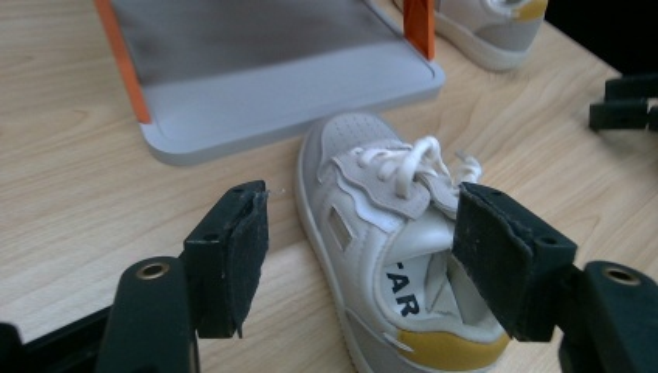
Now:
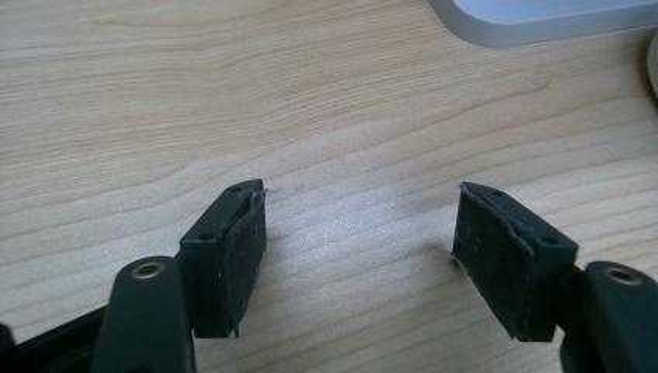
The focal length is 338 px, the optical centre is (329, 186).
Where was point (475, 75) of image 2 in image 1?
[161, 197]
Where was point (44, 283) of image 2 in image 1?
out of view
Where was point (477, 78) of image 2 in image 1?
[162, 199]
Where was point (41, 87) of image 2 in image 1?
out of view
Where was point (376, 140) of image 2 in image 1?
[50, 278]
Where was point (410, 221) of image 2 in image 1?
hidden
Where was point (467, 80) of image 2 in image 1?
[153, 202]
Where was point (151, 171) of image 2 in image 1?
out of view
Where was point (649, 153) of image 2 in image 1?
[280, 246]
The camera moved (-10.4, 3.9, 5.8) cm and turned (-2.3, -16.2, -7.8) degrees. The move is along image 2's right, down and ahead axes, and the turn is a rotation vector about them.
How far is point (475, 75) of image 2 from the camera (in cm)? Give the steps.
Match in image 1: (161, 197)
Lens distortion: small
Corrected for the turn = (161, 197) rotated by (2.3, 16.2, 7.8) degrees = (269, 168)
Disparity in x = 269 - 475 = -206 px
Pixels from centre = 269 - 329 = -60 px
Depth = (focal length * move right - pixels from centre * move ahead) / disparity = (338 * (-10.4) - (-60) * 5.8) / (-206) = (-3515.2 - (-348)) / (-206) = -3167.2 / (-206) = 15.4 cm
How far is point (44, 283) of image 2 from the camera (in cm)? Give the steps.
Match in image 1: out of view, so can't triangulate
Estimated depth: about 10.0 cm
